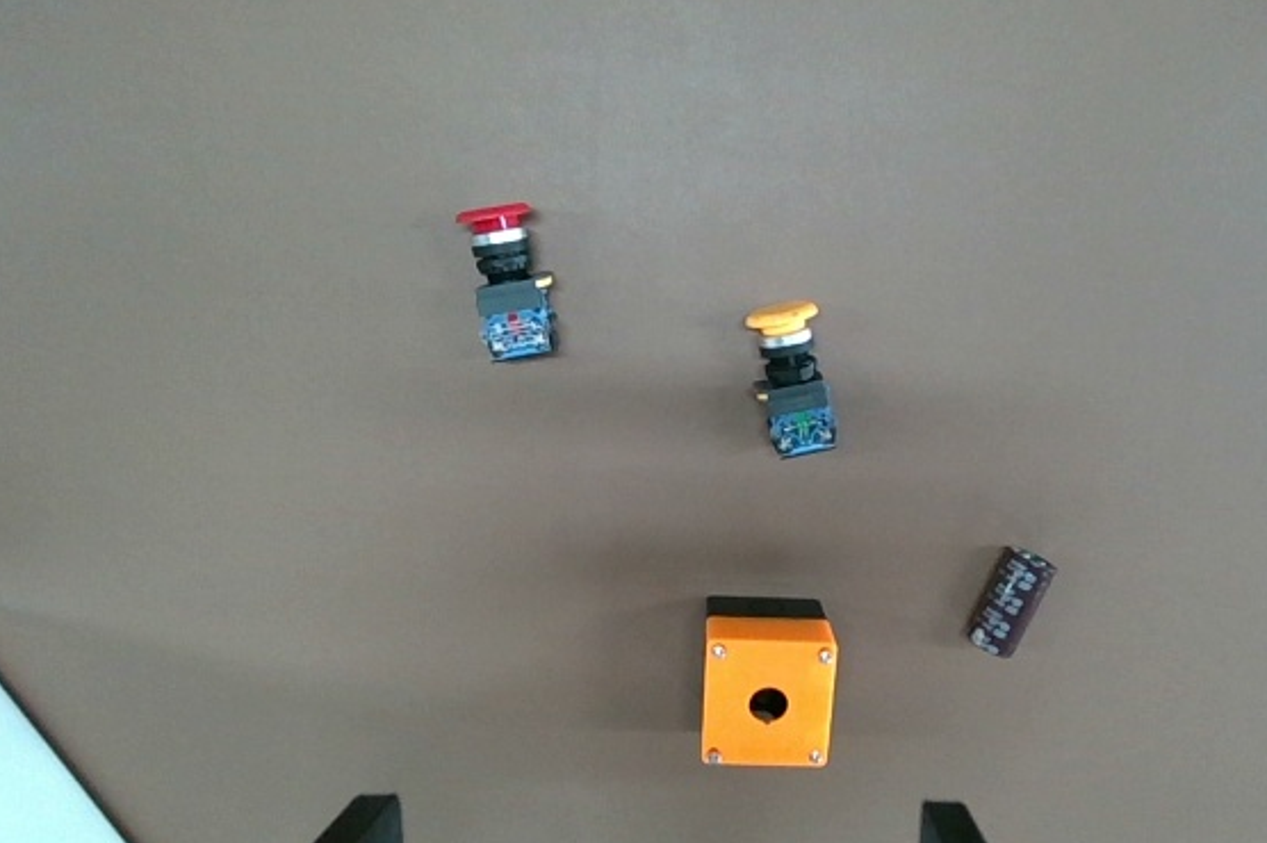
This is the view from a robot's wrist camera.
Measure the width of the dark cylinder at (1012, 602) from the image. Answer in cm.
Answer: 3.3 cm
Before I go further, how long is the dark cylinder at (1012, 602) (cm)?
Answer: 6.4 cm
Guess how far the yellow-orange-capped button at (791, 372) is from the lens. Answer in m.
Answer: 0.475 m
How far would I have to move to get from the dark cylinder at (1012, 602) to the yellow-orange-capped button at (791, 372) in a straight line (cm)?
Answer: 19.2 cm
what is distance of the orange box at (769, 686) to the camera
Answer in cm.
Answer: 48.9 cm
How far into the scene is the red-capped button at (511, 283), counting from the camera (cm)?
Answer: 45.6 cm
